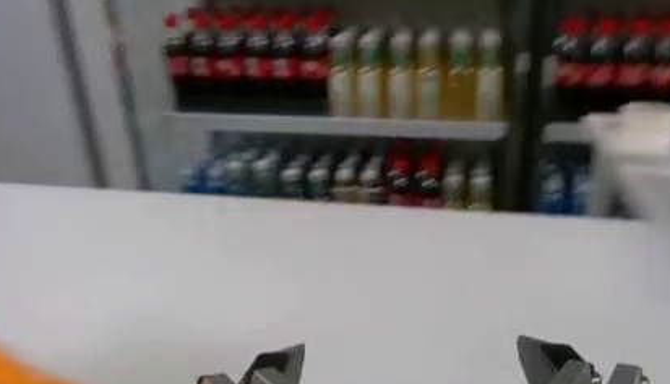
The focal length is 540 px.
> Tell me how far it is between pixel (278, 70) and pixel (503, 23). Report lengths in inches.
23 inches
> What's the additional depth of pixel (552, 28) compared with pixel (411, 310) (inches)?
25 inches
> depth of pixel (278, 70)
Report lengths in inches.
54 inches
